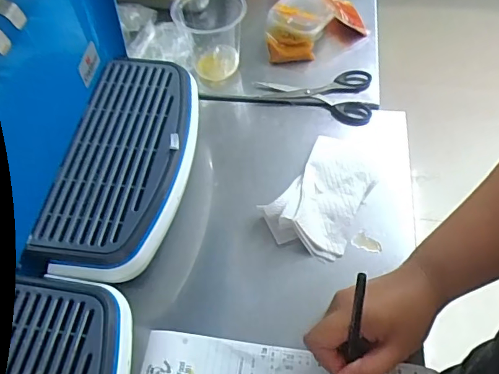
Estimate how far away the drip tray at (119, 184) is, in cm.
48.4
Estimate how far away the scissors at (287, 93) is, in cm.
61.2
